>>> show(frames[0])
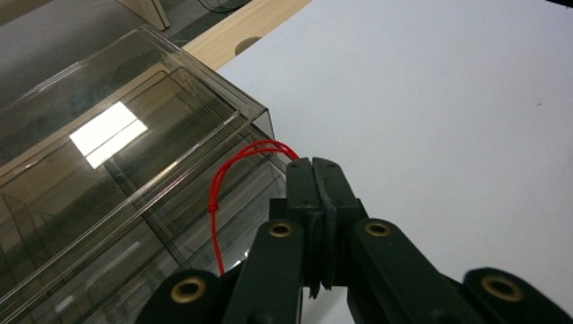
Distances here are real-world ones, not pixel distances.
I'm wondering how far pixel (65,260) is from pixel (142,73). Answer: Approx. 5.7 in.
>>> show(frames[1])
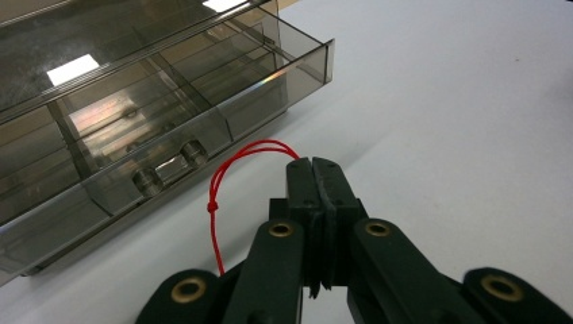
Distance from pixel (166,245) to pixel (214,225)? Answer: Approx. 1.5 in.
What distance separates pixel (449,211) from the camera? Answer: Approx. 8.4 in.
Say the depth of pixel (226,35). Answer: Approx. 7.9 in.
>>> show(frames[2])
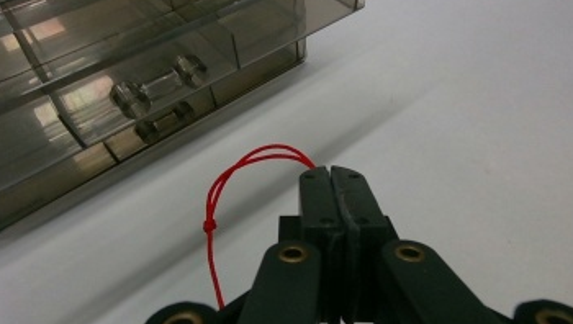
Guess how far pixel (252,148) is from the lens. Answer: Approx. 9.2 in.
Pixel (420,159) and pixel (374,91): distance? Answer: Approx. 2.7 in.
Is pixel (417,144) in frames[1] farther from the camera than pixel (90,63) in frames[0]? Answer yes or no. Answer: Yes.
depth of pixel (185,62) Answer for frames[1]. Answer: Approx. 7.6 in.
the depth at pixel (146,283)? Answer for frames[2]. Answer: Approx. 7.1 in.
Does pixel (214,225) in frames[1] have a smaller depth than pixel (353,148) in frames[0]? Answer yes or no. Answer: Yes.
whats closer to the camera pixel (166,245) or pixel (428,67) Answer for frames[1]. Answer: Pixel (166,245).
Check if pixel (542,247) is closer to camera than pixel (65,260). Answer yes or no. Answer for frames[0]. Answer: No.
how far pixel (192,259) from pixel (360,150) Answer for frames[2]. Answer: Approx. 4.7 in.
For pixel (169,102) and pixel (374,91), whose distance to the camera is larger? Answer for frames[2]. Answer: Pixel (374,91).
